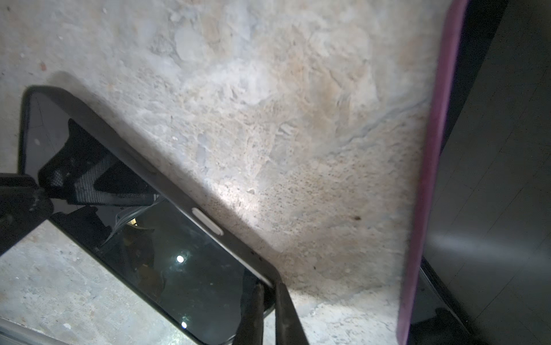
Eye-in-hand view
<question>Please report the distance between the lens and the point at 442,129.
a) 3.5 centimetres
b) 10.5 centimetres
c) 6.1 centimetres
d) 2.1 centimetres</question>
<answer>c)</answer>
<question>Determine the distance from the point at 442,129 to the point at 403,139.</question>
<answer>1.2 centimetres.</answer>
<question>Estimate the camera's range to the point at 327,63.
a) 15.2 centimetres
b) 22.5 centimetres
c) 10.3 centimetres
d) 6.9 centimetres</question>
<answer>d)</answer>
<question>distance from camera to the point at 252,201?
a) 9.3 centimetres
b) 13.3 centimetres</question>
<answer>a)</answer>
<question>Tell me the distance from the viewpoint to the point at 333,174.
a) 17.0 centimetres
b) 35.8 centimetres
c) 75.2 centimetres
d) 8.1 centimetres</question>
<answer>d)</answer>
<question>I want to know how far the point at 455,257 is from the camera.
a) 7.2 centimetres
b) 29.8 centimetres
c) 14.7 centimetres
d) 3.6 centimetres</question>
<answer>a)</answer>
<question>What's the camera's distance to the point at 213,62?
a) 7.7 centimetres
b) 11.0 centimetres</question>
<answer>a)</answer>
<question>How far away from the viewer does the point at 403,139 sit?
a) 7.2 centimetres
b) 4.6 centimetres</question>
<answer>a)</answer>
